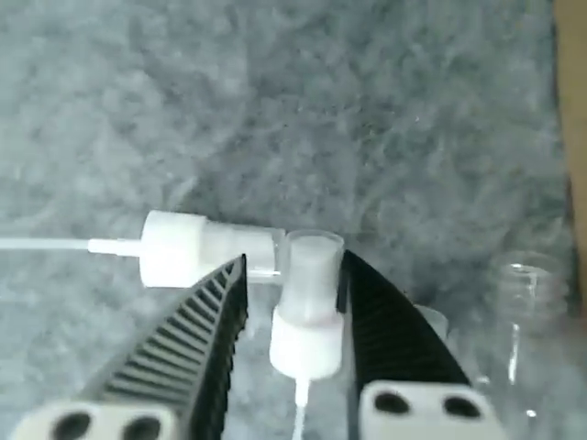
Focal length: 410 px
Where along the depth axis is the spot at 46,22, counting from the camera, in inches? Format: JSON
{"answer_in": 4.7}

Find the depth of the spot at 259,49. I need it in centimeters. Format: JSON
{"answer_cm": 11.7}

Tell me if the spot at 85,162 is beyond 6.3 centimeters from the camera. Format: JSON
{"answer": true}

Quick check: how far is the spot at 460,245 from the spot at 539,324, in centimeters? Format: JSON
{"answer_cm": 3.9}

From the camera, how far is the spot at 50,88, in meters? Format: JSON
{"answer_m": 0.124}

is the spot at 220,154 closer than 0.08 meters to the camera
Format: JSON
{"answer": false}

